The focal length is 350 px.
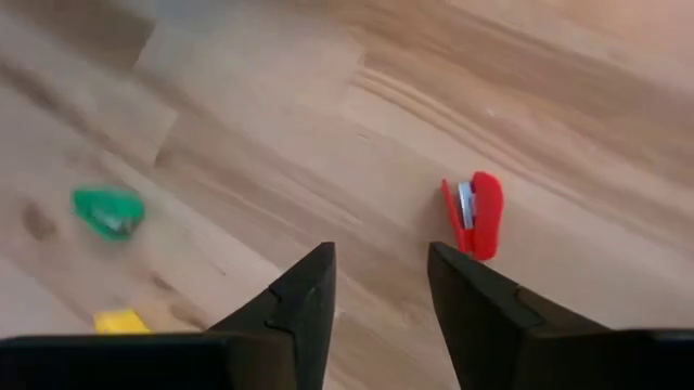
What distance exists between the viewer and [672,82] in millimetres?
155

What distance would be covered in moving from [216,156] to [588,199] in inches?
7.78

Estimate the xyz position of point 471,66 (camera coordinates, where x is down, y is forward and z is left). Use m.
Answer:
(-0.066, 0.177, -0.059)

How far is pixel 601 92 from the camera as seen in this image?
16.1 centimetres

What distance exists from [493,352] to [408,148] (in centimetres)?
12.6

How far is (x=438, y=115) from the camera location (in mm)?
179

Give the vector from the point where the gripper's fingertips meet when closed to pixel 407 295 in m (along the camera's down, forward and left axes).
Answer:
(0.031, 0.065, -0.016)

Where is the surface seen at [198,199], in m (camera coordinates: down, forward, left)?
(0.002, 0.210, 0.093)

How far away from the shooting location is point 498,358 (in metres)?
0.066

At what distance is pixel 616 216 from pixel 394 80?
0.123m

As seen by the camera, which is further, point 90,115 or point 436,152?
point 90,115

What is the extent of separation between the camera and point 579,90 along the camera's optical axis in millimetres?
164

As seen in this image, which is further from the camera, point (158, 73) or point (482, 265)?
point (158, 73)

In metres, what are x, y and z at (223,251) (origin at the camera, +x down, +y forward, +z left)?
(0.032, 0.202, 0.075)

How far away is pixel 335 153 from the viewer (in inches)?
7.53

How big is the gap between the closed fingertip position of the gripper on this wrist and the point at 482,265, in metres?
0.031

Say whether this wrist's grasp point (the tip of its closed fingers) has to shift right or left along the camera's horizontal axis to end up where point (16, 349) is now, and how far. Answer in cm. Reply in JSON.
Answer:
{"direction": "left", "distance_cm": 4.4}

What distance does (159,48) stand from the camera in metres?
0.229

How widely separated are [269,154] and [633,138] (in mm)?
180

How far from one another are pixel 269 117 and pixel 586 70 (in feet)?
0.537

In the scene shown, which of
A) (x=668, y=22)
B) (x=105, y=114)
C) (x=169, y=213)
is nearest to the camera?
(x=668, y=22)

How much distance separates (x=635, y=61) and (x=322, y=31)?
6.14 inches

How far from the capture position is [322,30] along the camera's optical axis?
200mm

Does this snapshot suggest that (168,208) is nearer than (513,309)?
No

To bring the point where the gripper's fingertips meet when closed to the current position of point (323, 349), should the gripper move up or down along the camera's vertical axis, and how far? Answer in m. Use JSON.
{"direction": "down", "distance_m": 0.019}

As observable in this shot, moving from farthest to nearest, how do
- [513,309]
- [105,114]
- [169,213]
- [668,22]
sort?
[105,114] > [169,213] > [668,22] > [513,309]

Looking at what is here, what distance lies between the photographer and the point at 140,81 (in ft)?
0.757
